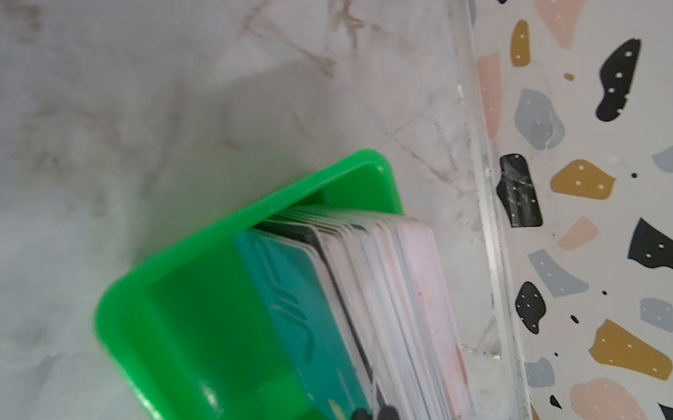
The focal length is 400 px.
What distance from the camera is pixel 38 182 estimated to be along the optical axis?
130 millimetres

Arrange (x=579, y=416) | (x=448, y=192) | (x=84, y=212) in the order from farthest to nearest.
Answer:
(x=579, y=416), (x=448, y=192), (x=84, y=212)

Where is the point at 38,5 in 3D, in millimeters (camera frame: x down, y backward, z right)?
(-55, -123, -84)

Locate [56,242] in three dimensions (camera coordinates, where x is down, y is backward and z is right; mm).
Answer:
(9, -134, -85)

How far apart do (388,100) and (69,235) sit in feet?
0.43

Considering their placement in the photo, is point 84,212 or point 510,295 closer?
point 84,212

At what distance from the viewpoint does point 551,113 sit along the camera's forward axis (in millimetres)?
249

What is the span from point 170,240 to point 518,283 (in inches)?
11.17

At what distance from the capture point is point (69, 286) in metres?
0.14

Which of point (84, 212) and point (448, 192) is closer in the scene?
point (84, 212)

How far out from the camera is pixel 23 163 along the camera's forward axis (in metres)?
0.13

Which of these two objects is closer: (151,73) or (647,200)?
(151,73)

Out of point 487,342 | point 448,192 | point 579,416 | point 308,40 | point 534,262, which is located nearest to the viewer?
point 308,40

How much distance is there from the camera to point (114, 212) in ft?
0.46

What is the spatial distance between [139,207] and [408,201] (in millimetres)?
118

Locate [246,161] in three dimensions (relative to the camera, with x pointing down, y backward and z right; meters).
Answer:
(-0.018, -0.159, -0.033)

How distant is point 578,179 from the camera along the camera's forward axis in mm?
252

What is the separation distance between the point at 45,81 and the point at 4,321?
6.8 centimetres

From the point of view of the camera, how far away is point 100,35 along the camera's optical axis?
0.13m

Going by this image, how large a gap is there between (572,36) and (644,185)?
0.303 feet

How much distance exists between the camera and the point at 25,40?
0.12m

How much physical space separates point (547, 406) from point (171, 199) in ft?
1.22

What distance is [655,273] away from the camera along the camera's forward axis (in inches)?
9.21
